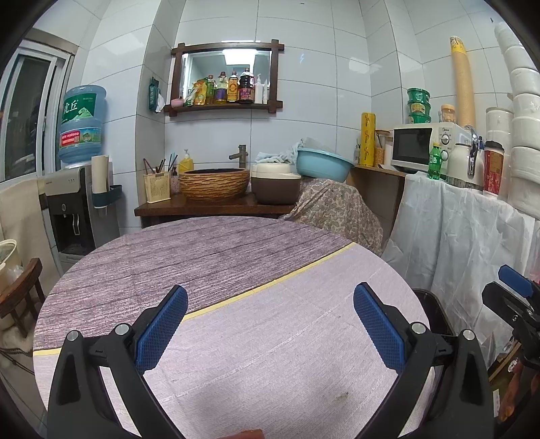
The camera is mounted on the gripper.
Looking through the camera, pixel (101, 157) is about 63.3 cm away.
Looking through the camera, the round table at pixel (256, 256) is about 47.2 cm away.
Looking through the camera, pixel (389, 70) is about 92.9 cm away.
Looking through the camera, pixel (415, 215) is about 70.3 cm away.
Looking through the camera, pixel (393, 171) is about 90.5 cm away.
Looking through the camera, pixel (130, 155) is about 83.0 cm away.
